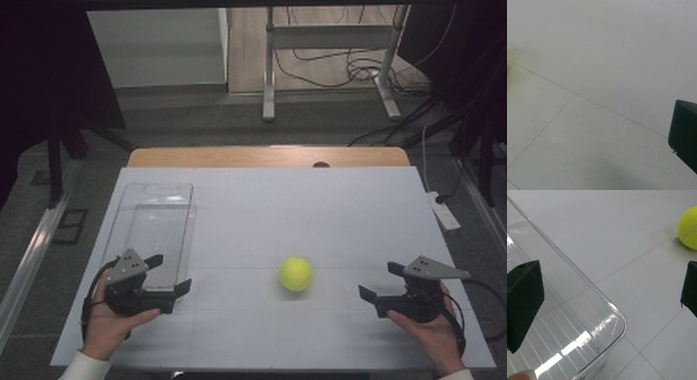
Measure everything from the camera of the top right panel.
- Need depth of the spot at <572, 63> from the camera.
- 21.3 cm
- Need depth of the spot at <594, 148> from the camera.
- 14.9 cm
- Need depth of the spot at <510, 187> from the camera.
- 12.5 cm
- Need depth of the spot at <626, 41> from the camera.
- 24.0 cm
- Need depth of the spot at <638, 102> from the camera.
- 18.0 cm
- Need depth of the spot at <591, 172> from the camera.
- 13.7 cm
